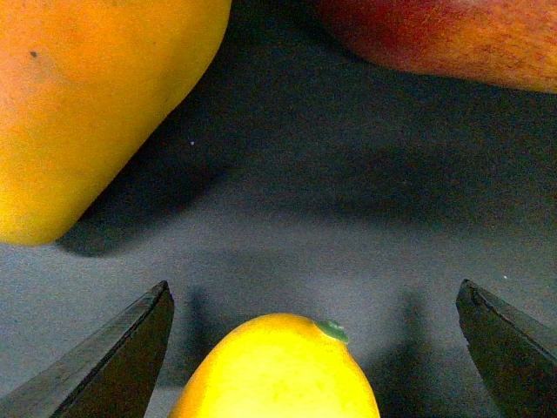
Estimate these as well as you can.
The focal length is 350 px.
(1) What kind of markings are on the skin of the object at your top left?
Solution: Small dark specks
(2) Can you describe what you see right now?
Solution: I see three smooth, rounded, fruit-like objects on a dark surface, one orange-yellow, one red and one bright yellow, with my gripper's fingers at the bottom edge.
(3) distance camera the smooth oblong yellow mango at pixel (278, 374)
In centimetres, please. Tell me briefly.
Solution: Approximately 7.7 centimetres.
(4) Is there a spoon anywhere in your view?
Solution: No, there is no spoon in view.
